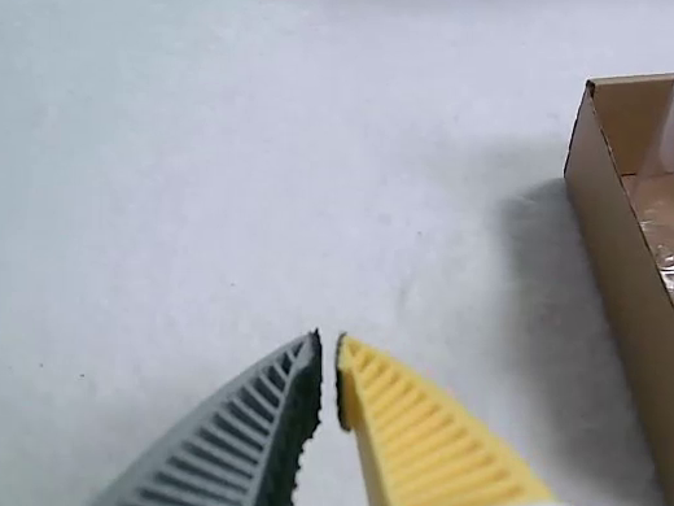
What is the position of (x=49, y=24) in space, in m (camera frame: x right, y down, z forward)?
(-0.217, -0.173, 0.450)

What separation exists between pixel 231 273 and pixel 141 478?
0.634 feet

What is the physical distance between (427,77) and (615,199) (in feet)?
0.553

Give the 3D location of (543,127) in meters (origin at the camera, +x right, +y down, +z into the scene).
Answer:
(0.114, -0.069, 0.316)

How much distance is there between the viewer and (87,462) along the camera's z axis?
0.233m

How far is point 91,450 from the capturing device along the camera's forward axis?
236mm

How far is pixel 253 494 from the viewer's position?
8.8 centimetres

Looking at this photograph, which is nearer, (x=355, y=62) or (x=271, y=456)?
(x=271, y=456)

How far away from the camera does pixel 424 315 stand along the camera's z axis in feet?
0.833

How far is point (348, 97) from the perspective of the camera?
1.158ft

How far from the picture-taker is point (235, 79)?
0.379 metres

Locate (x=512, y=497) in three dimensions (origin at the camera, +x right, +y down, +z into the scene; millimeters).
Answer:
(26, 36, 88)

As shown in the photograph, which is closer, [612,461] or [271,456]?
[271,456]

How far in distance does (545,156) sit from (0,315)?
27.8cm

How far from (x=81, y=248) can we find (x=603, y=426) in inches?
9.92

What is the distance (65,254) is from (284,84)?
0.535 ft

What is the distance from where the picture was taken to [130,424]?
9.49 inches

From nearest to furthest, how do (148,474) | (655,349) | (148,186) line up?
(148,474) < (655,349) < (148,186)

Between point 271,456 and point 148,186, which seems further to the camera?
point 148,186

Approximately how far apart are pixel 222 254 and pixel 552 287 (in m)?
0.155

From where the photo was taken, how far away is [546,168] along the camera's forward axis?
0.298 m

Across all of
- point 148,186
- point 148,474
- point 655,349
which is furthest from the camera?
point 148,186

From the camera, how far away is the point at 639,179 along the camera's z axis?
8.90 inches
